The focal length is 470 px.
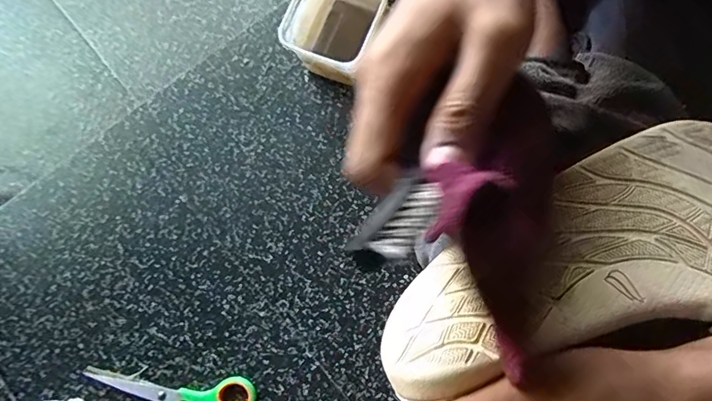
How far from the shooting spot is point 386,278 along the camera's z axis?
1.431ft

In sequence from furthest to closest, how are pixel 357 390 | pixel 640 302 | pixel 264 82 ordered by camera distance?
pixel 264 82, pixel 357 390, pixel 640 302

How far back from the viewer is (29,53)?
2.446 ft

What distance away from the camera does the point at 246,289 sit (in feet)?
1.490

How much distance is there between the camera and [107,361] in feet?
1.490

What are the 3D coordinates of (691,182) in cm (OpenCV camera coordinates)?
(17.9, -1.0, 22.7)

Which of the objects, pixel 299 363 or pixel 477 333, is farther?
pixel 299 363

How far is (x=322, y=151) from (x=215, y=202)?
112mm

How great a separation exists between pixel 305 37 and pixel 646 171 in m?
0.350

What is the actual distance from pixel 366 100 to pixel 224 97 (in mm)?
344

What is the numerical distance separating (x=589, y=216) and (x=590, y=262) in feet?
0.085

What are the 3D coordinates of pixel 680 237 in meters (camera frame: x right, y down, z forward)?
(0.165, 0.018, 0.215)

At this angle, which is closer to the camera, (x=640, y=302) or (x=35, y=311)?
(x=640, y=302)

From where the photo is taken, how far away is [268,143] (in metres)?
0.490

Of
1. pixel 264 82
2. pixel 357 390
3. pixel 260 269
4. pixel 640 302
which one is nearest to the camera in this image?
pixel 640 302

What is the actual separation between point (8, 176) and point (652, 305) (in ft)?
2.537

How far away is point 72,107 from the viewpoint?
720 mm

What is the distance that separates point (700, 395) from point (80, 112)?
76.9 centimetres

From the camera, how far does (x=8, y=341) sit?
1.551ft

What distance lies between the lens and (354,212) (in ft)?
1.503

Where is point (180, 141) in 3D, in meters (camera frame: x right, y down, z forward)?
(-0.167, -0.055, 0.504)

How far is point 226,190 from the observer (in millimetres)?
483

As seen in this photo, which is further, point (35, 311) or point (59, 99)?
point (59, 99)
